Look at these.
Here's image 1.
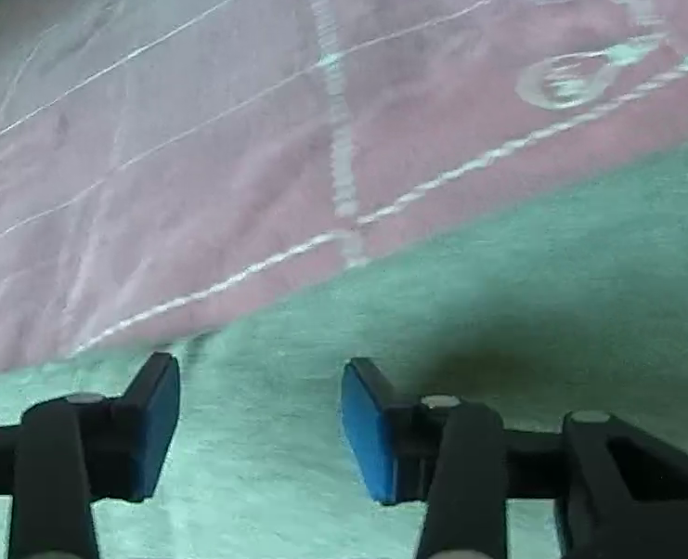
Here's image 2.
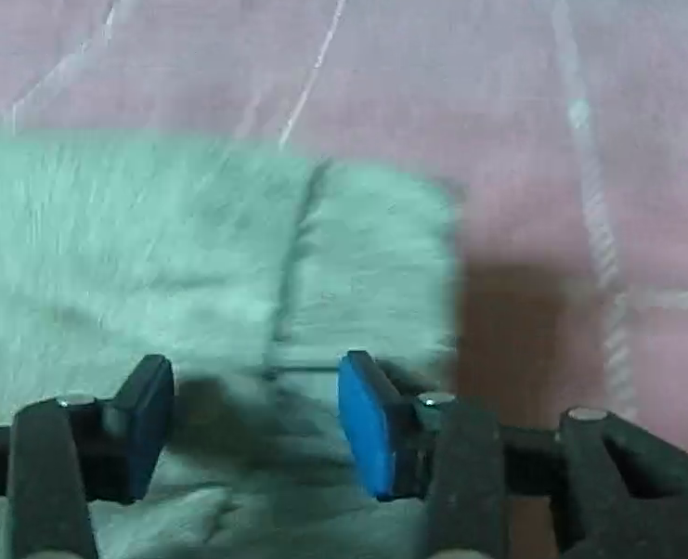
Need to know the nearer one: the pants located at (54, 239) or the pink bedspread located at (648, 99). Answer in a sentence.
Of the pants located at (54, 239) and the pink bedspread located at (648, 99), the shallower in depth is the pants.

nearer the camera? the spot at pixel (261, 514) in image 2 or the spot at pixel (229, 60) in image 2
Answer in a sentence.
Weighing the spot at pixel (261, 514) in image 2 against the spot at pixel (229, 60) in image 2 for camera distance, the nearer is the spot at pixel (261, 514) in image 2.

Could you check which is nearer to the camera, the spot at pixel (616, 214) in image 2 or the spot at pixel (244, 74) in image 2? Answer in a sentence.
Of the spot at pixel (616, 214) in image 2 and the spot at pixel (244, 74) in image 2, the one in front from the camera's view is the spot at pixel (616, 214) in image 2.

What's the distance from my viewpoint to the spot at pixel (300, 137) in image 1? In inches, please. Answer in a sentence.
The picture puts the spot at pixel (300, 137) in image 1 at a depth of 13.8 in.

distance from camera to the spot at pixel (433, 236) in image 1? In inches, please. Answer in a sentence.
Along the camera's viewing axis, the spot at pixel (433, 236) in image 1 is 9.9 in out.

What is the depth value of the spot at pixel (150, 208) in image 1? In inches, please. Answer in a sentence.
Relative to the camera, the spot at pixel (150, 208) in image 1 sits at a depth of 14.6 in.

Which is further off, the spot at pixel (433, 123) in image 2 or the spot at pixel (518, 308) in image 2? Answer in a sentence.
From the camera's viewpoint, the farther of the spot at pixel (433, 123) in image 2 and the spot at pixel (518, 308) in image 2 is the spot at pixel (433, 123) in image 2.

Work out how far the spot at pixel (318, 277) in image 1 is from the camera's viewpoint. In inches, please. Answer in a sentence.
Looking through the camera, the spot at pixel (318, 277) in image 1 is about 10.6 in away.

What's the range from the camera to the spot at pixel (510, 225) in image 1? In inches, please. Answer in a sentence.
The spot at pixel (510, 225) in image 1 appears at a camera distance of 9.2 in.

